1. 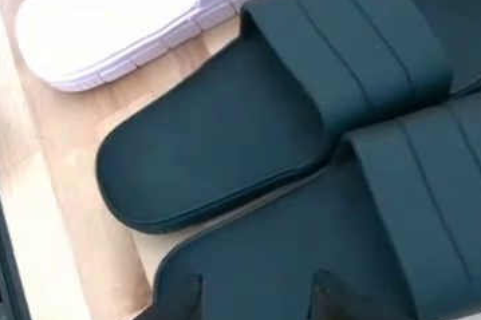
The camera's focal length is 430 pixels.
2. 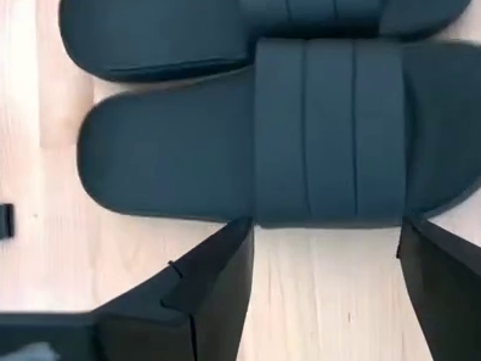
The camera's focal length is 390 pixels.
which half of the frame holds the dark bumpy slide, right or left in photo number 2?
Left.
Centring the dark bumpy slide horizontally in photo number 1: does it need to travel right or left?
Left.
